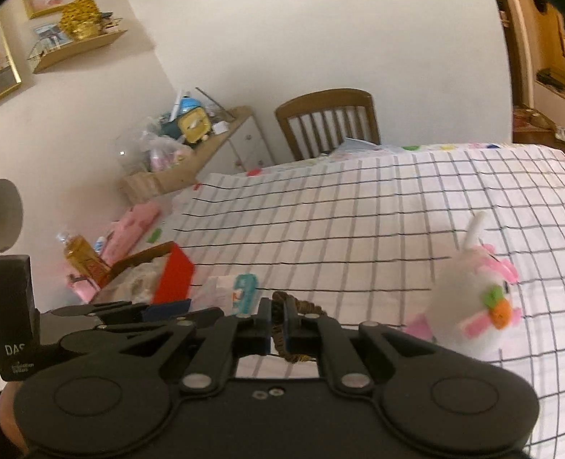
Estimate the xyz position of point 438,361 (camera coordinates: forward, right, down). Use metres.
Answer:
(0.057, 0.043, 0.035)

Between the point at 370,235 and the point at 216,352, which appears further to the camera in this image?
the point at 370,235

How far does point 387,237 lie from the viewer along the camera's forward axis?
36.4cm

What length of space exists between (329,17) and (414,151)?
79.6 centimetres

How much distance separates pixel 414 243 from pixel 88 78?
119.9cm

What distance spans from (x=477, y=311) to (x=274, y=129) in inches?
49.92

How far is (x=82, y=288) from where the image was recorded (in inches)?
21.47

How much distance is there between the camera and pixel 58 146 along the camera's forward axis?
64.5cm

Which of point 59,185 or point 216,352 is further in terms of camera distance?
point 59,185

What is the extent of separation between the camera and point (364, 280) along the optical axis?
32.5 centimetres

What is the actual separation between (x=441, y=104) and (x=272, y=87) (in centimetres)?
78.6

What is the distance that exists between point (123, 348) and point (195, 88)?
55.46 inches

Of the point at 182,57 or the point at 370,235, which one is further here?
the point at 182,57

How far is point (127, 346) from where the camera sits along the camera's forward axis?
65 millimetres

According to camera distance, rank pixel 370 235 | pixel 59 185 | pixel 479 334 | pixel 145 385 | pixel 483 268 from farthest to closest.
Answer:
pixel 59 185 > pixel 370 235 > pixel 483 268 > pixel 479 334 > pixel 145 385

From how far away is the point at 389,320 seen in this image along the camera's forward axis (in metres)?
0.27

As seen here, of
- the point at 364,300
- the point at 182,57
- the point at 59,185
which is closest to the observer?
the point at 364,300

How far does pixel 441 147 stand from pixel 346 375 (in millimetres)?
568

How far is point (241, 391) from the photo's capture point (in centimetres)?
5.2

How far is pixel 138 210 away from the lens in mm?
747

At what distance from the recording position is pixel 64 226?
670mm

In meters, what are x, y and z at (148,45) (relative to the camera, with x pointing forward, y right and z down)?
(1.010, -0.677, -0.960)

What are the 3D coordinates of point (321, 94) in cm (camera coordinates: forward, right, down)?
(101.4, 16.5, -56.4)
